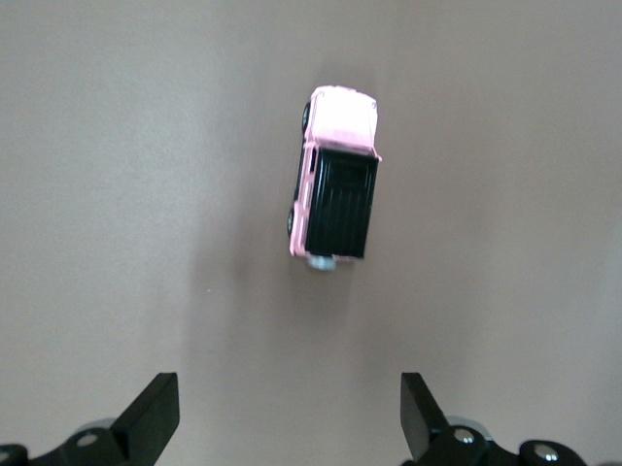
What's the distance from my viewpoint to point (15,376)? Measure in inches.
I'd say 10.4 inches.
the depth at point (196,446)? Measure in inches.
About 11.7 inches from the camera.
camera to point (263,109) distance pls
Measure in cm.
Close to 28.1 centimetres.
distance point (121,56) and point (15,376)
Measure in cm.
Just about 23.6 centimetres.
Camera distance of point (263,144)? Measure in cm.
I'd say 28.3 centimetres.
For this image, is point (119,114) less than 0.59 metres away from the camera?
yes
